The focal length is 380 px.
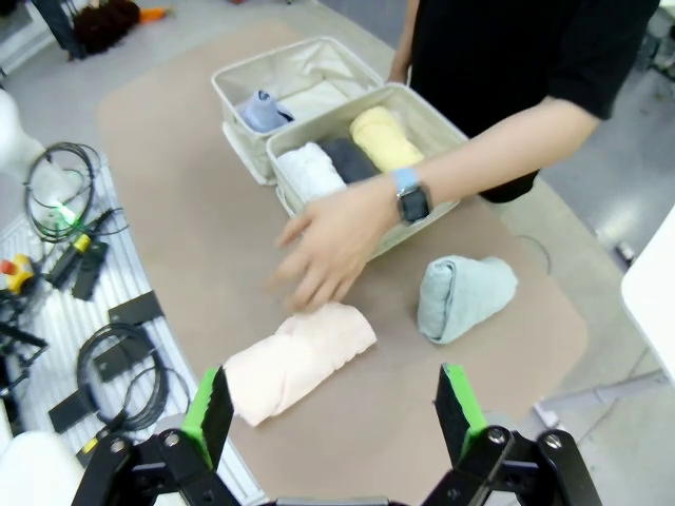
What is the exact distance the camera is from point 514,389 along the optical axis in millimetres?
545

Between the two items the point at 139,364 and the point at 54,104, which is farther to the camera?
the point at 54,104

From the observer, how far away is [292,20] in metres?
2.418

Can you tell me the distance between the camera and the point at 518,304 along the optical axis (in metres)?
0.603

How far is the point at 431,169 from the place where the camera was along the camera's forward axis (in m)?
0.439

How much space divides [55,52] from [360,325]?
13.775 ft

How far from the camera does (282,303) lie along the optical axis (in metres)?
0.613

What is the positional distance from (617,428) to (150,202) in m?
1.965

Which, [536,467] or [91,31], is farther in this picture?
[91,31]

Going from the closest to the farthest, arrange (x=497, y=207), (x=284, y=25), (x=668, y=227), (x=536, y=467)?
(x=536, y=467) → (x=668, y=227) → (x=284, y=25) → (x=497, y=207)

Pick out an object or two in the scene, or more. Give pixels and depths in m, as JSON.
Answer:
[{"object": "grey-green cone", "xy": [464, 296], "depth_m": 0.466}]

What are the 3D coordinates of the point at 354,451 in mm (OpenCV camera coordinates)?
(25, 279, 515)

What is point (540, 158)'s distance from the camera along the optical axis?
1.455 ft

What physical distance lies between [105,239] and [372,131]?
69.4 cm

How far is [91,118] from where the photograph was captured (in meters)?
2.115

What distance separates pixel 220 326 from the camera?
0.598 metres

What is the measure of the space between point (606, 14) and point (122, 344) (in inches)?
41.29

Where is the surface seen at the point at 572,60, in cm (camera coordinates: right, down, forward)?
(33.5, -28.8, 42.0)
